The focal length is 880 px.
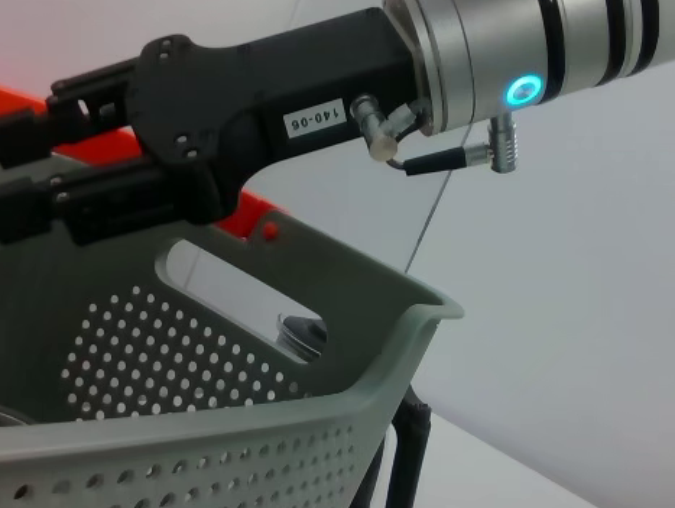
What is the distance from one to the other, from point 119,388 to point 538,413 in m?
0.543

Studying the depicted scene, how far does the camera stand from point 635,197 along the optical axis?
2.823ft

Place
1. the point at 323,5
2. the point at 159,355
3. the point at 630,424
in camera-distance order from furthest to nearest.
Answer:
1. the point at 630,424
2. the point at 323,5
3. the point at 159,355

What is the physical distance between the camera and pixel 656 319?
0.854 m

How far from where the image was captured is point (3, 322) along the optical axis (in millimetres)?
475

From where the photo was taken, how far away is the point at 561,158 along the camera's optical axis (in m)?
0.887

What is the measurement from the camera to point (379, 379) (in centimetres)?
31.8

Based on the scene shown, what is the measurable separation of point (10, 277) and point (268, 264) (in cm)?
14.0

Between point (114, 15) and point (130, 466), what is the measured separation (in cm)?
33.7

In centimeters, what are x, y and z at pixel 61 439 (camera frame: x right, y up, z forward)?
(-5.9, -4.0, 19.1)

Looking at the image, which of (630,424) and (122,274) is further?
(630,424)

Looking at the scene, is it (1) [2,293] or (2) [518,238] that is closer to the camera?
(1) [2,293]

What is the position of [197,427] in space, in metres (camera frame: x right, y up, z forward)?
(-0.036, -0.045, 0.228)

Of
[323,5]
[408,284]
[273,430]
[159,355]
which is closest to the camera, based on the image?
[273,430]

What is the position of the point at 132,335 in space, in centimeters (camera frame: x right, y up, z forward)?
(-10.9, -4.3, 47.3)

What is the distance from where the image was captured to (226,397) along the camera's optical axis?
0.447m

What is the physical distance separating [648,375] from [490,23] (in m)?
0.648

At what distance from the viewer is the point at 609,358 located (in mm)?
872

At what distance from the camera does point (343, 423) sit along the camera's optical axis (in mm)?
311

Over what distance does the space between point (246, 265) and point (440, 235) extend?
520 millimetres

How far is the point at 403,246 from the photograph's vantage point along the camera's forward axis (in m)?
0.950

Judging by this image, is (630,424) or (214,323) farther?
(630,424)

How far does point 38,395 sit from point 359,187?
502 millimetres
